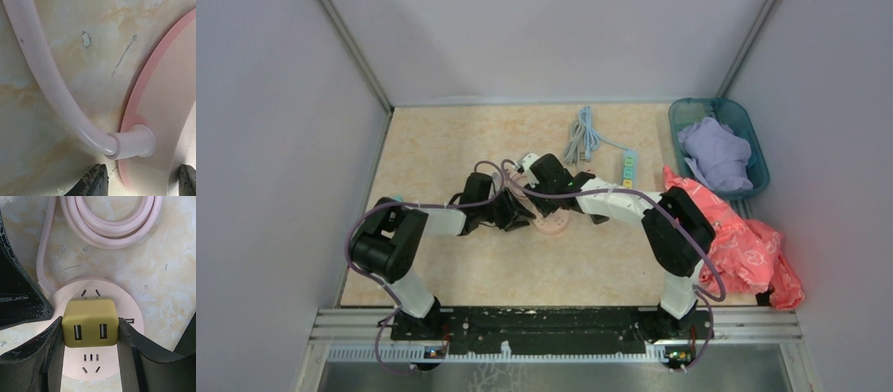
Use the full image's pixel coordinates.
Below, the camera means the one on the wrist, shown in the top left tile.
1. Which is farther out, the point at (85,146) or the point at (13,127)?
The point at (85,146)
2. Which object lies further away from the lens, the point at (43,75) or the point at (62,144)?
The point at (62,144)
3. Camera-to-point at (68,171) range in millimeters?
About 137 millimetres
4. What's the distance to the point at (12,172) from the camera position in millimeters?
About 116 millimetres
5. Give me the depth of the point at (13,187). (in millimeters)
About 119 millimetres
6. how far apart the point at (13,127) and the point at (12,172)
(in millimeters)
About 17 millimetres
